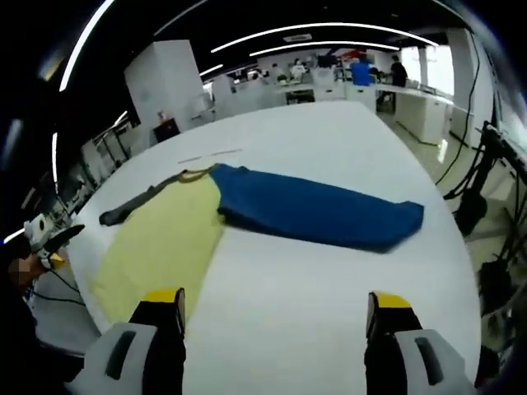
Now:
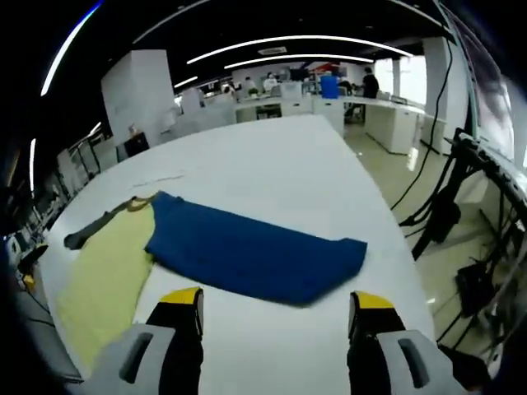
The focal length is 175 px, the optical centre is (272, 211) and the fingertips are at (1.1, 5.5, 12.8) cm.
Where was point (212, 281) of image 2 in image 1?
[294, 235]
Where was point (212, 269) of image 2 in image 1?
[293, 225]
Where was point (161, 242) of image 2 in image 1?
[234, 204]
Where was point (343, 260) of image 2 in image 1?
[406, 218]
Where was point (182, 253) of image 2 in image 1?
[259, 213]
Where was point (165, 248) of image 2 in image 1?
[240, 209]
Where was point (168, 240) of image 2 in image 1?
[241, 203]
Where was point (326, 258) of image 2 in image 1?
[391, 216]
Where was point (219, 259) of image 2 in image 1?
[298, 216]
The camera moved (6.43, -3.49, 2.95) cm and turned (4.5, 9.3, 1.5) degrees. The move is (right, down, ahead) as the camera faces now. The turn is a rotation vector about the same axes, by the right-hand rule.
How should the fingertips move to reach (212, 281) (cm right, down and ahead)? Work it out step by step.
Match in image 1: (294, 235)
Lens distortion: too large to triangulate
Depth ~ 18.3 cm
Right of the camera ~ -7.0 cm
Down from the camera ~ 8.1 cm
Offset = (right, down, depth) - fingertips = (-7.0, 8.1, 18.3) - (1.1, 5.5, 12.8) = (-8.1, 2.6, 5.5) cm
If I closed now, would that point be between the fingertips? no
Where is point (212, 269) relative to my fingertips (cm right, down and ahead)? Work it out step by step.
Match in image 1: (293, 225)
Lens distortion: too large to triangulate
Depth ~ 19.5 cm
Right of the camera ~ -7.2 cm
Down from the camera ~ 7.0 cm
Offset = (right, down, depth) - fingertips = (-7.2, 7.0, 19.5) - (1.1, 5.5, 12.8) = (-8.3, 1.5, 6.7) cm
If I closed now, would that point be between the fingertips? no
